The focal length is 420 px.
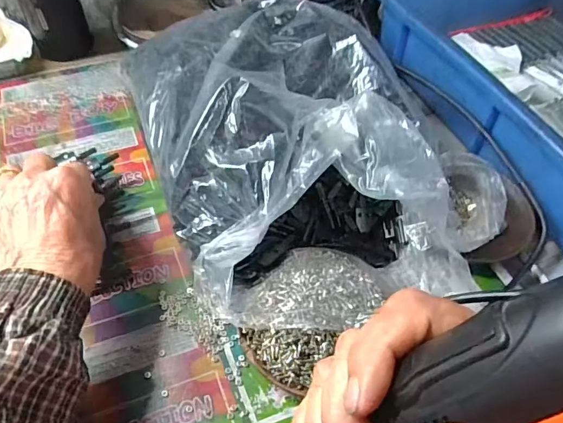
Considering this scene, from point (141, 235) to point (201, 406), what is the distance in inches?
6.19

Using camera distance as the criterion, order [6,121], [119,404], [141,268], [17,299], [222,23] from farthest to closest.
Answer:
[6,121]
[222,23]
[141,268]
[119,404]
[17,299]

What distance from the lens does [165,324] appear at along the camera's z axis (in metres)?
0.31

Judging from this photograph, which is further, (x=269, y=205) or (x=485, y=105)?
(x=485, y=105)

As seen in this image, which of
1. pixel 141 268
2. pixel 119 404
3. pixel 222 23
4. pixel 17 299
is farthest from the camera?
pixel 222 23

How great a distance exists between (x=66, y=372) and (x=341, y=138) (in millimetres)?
236

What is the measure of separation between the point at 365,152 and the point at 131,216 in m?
0.21

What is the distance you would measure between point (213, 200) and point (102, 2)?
39.5 centimetres

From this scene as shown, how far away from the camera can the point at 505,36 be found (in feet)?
1.94

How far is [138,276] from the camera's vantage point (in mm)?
333

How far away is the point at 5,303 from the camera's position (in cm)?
21.2

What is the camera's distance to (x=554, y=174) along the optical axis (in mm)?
365

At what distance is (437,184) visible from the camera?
0.873ft

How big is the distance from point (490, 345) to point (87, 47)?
1.838 feet

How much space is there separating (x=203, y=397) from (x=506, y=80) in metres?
0.46

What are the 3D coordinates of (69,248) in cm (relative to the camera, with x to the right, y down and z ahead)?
(-12.7, 2.2, 24.4)

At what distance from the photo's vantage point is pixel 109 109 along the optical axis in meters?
0.46

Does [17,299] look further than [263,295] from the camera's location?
No

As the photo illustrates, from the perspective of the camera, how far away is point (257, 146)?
0.31 m

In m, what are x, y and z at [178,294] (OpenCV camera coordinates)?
(-0.081, 0.066, 0.325)

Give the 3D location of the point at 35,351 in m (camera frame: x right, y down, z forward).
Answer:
(-0.121, 0.068, 0.194)

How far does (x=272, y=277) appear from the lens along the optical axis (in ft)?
1.03
